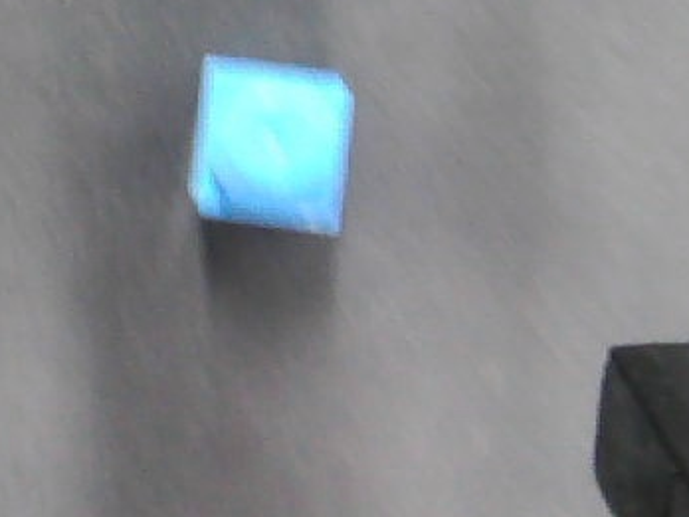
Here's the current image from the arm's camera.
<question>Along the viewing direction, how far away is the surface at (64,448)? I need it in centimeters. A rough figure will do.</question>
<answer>27 cm</answer>
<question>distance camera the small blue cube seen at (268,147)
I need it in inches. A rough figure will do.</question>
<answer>10 in</answer>
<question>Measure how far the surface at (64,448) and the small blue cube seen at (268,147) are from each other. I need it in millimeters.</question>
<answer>101 mm</answer>
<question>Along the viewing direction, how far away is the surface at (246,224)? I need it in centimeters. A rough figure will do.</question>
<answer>27 cm</answer>
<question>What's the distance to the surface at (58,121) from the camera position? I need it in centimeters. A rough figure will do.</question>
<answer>27 cm</answer>
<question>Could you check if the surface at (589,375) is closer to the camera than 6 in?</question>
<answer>No</answer>
